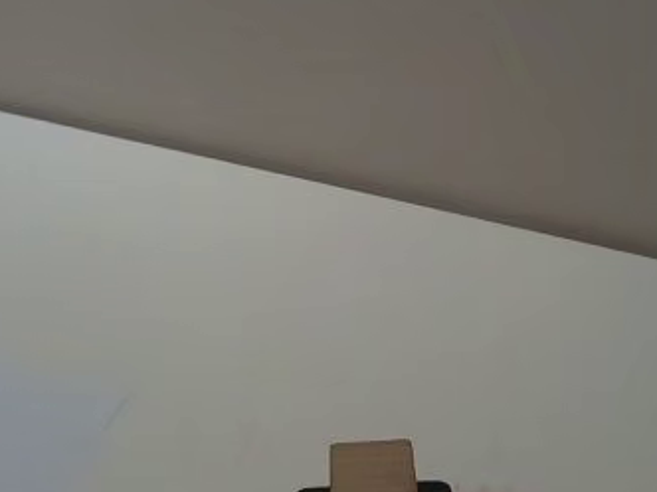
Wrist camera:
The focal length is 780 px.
Checking the surface at <380, 115> against the surface at <378, 346>, the farther from the camera turns out to be the surface at <380, 115>.
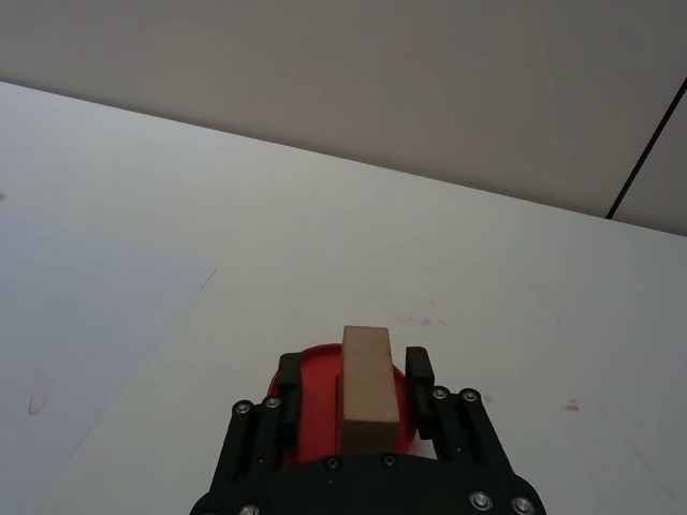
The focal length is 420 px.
Checking the surface at <632, 363> against the surface at <656, 214>, the farther from the camera turns out to be the surface at <656, 214>.
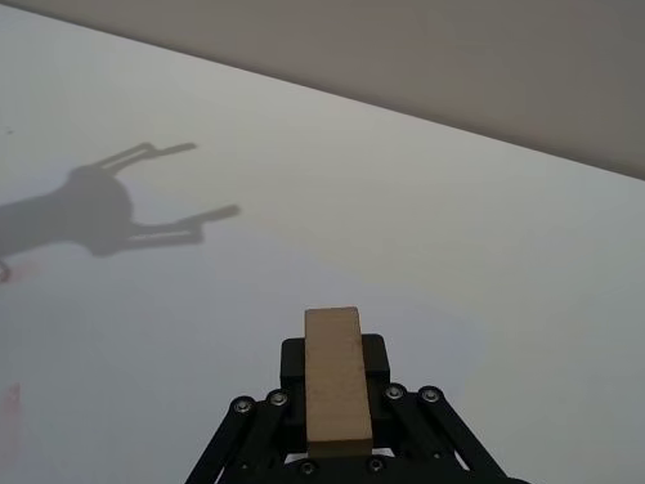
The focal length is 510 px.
Checking the surface at <546, 373> against the surface at <19, 46>, the farther from the camera turns out to be the surface at <19, 46>.
